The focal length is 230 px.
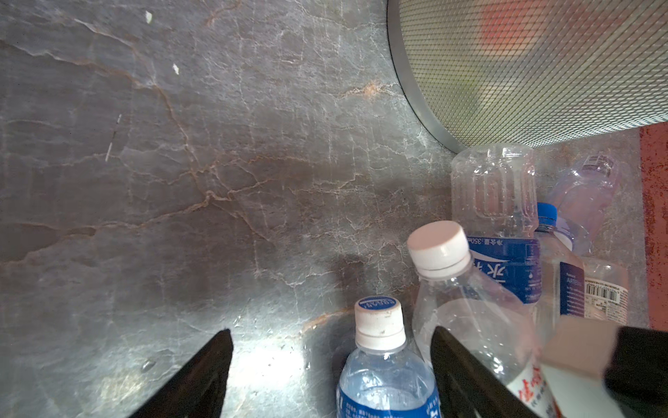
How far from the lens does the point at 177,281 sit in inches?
5.24

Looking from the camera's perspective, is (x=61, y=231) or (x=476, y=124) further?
(x=476, y=124)

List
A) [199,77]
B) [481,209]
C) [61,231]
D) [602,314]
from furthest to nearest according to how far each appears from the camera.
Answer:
[602,314] → [481,209] → [199,77] → [61,231]

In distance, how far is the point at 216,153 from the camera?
0.480 ft

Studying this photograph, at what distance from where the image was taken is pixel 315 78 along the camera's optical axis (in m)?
0.18

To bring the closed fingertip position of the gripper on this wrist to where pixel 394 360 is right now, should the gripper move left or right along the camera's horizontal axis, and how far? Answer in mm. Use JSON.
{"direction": "right", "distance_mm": 38}

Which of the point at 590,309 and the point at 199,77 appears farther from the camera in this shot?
the point at 590,309

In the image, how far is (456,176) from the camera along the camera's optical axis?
218 millimetres

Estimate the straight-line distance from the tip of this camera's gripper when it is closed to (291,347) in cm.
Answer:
7.9

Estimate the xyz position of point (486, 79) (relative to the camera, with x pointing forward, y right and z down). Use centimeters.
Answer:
(16.9, 11.1, -8.6)

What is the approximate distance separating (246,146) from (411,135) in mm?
149

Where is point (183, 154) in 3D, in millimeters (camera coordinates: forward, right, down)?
(139, -87, -29)

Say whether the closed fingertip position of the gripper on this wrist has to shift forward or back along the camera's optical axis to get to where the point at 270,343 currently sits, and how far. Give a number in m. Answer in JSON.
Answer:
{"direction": "forward", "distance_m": 0.059}

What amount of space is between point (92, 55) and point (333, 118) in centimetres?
14.2

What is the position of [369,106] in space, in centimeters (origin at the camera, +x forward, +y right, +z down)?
(20.1, 3.3, -8.1)

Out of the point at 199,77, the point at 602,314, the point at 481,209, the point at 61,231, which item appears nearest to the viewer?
the point at 61,231

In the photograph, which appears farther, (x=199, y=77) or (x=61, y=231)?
(x=199, y=77)

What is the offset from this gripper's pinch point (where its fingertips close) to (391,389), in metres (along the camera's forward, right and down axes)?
(0.035, 0.034, 0.043)

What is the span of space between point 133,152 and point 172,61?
0.06 meters

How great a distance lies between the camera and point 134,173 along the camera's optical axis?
128mm

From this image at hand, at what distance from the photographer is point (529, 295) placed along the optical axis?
179 mm

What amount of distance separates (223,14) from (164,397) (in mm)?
191

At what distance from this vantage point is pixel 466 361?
7.4 centimetres

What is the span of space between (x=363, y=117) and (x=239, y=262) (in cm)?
14.2

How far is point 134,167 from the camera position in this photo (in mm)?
128

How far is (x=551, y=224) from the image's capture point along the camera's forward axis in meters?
0.24

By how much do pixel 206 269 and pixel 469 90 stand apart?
0.721ft
